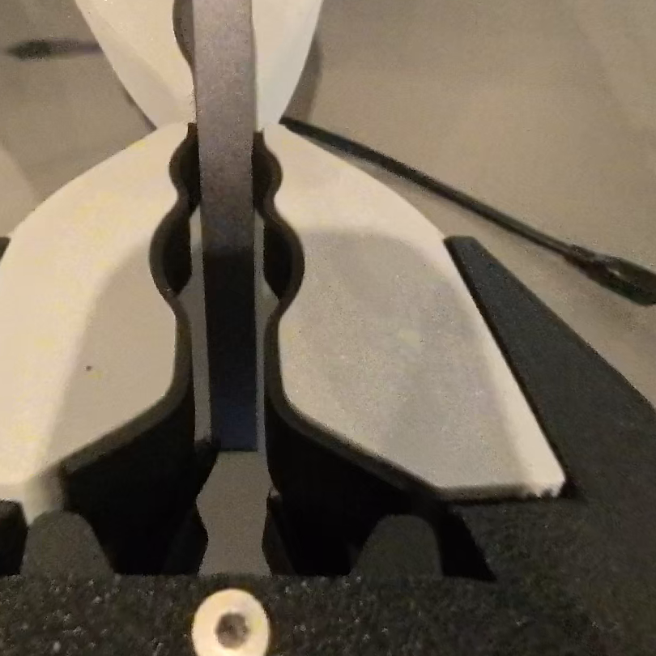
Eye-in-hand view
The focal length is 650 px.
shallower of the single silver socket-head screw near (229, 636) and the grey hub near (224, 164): single silver socket-head screw
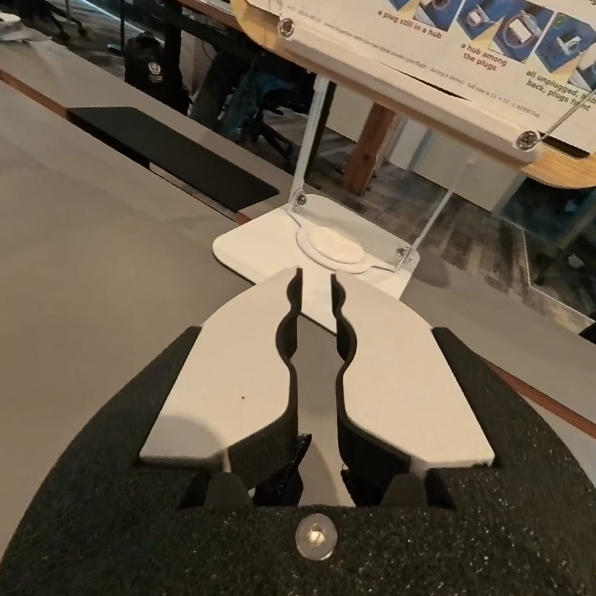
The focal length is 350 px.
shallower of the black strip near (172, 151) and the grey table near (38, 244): grey table
